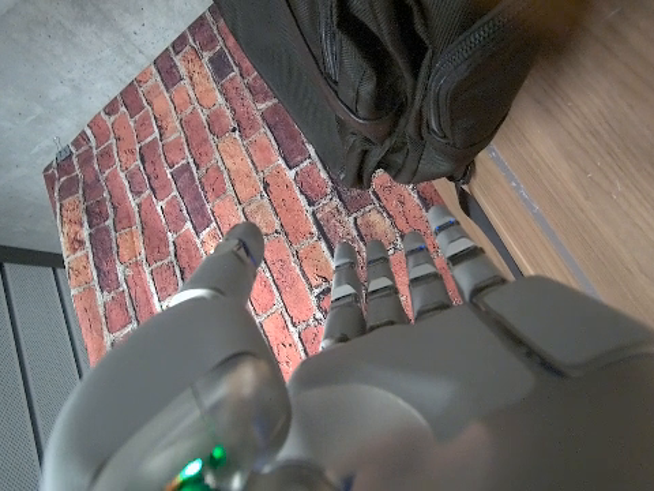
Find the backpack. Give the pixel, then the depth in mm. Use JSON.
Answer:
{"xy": [414, 82], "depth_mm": 160}

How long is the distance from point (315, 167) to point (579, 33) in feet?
1.788

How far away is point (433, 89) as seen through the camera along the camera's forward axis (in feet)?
0.493

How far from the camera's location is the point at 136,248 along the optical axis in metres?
0.782

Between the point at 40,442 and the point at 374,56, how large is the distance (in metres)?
1.591

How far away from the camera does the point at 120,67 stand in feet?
3.232

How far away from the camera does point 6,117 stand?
3.210 ft

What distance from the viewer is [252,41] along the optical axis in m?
0.355

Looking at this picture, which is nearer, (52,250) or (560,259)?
(560,259)

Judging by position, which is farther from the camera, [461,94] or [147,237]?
[147,237]

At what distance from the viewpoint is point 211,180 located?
0.765 metres

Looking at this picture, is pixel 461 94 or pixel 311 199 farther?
pixel 311 199

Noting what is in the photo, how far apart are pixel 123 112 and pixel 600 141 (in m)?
1.121

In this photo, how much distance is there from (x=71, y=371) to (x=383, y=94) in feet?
5.511

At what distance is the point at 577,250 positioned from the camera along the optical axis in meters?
0.276

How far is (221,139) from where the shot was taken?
792 mm

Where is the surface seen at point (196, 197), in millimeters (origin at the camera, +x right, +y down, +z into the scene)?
(-320, -109, 768)

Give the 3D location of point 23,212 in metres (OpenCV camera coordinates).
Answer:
(-1.218, -0.121, 1.279)
